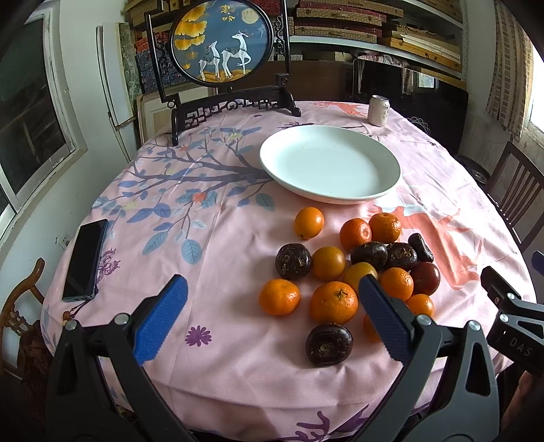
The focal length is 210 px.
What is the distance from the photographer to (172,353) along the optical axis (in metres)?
0.153

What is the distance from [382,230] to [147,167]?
50.0 cm

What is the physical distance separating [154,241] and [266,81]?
3.991 ft

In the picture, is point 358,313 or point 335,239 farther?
point 335,239

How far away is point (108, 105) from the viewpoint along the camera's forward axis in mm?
925

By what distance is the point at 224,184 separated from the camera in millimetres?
348

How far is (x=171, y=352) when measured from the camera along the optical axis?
0.154m

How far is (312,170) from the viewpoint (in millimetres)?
354

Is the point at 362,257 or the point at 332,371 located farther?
the point at 362,257

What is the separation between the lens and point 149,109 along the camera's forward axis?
116.3cm

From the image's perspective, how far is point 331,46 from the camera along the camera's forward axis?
3.165 ft

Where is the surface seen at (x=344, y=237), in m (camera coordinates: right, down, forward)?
(0.083, 0.025, 0.229)

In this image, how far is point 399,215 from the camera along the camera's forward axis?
0.274 m

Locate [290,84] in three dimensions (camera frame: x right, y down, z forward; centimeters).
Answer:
(11.3, -80.8, 110.6)

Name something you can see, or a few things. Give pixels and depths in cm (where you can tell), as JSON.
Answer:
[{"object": "empty white plate", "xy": [329, 163], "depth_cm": 36.9}, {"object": "drink can", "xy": [379, 111], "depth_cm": 49.9}, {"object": "black phone", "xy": [86, 260]}, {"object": "framed deer screen", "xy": [223, 44], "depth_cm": 42.4}]

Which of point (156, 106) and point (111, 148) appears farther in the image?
point (156, 106)

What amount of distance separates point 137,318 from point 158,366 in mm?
140

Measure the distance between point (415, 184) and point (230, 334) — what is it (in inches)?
15.07
